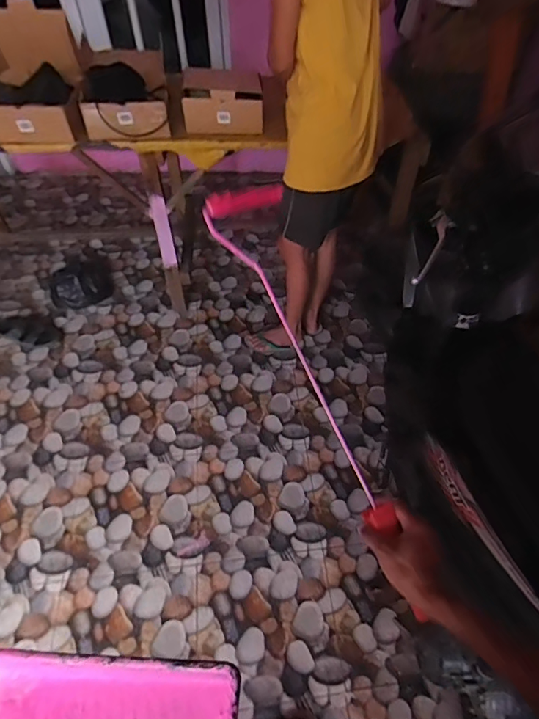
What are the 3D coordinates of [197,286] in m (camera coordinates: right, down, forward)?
(-0.356, -0.352, 2.385)

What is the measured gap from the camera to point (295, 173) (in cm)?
149.4

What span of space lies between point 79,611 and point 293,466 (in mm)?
823

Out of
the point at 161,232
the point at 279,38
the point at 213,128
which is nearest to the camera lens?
the point at 279,38

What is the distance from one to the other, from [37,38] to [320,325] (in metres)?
1.448

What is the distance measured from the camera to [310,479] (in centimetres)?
159.7

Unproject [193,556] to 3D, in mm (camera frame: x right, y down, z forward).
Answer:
(-246, 647, 1406)

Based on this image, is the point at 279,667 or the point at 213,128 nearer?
the point at 279,667

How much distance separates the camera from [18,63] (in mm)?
1809

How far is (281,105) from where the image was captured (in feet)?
5.219

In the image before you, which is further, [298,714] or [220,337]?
[220,337]

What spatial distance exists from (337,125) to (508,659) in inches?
55.26

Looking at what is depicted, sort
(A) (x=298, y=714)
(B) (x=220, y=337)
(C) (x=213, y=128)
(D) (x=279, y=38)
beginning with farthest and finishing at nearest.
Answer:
(B) (x=220, y=337) > (C) (x=213, y=128) > (D) (x=279, y=38) > (A) (x=298, y=714)

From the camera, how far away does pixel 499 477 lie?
0.800 meters

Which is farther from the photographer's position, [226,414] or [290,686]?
[226,414]

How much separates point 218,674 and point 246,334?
5.988ft

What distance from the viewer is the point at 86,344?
2.097m

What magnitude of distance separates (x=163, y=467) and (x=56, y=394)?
60.2 centimetres

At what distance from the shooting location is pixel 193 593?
1.324 metres

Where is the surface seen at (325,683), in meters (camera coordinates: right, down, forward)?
(0.157, 0.912, 1.139)

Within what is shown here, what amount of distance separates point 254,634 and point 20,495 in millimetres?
960

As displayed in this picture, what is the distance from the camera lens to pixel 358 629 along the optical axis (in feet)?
4.009

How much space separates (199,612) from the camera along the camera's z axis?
1.287 m
